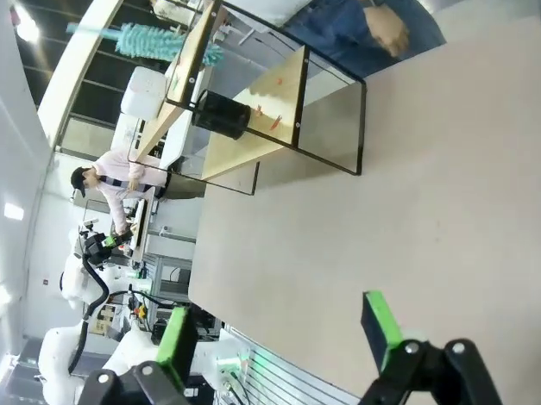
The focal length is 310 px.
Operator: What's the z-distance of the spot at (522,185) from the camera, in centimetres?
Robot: 29.7 centimetres
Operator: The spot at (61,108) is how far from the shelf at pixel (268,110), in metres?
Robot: 5.728 metres
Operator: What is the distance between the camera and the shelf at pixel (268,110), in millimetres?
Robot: 556 millimetres
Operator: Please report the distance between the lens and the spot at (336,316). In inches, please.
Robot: 20.4 inches
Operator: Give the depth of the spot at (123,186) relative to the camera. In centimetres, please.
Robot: 223.0 centimetres
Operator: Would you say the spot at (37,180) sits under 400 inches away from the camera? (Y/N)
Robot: Y
